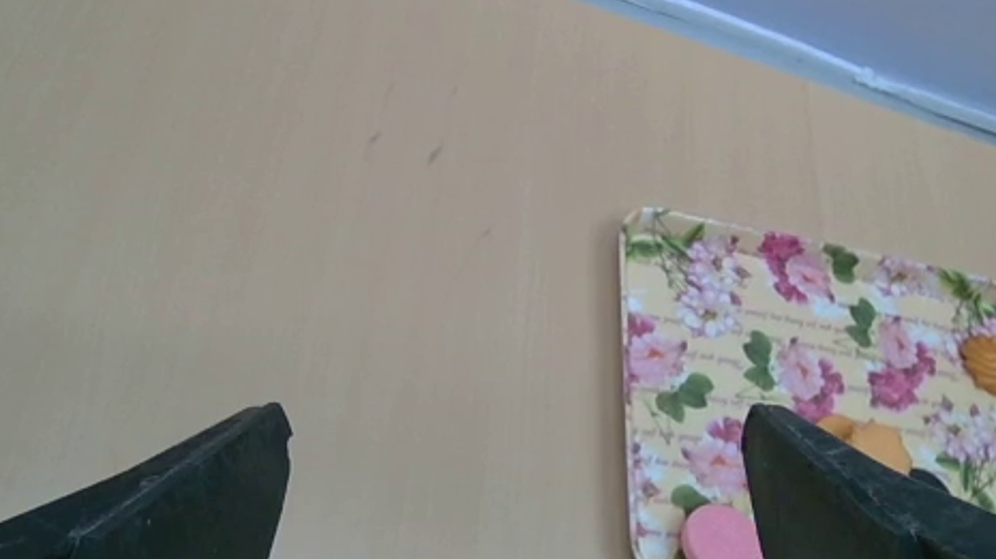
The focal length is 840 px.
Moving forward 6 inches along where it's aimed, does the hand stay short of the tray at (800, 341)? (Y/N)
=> Y
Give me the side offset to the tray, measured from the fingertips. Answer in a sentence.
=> Relative to the jaws, the side-to-side position of the tray is 6.0 inches right.
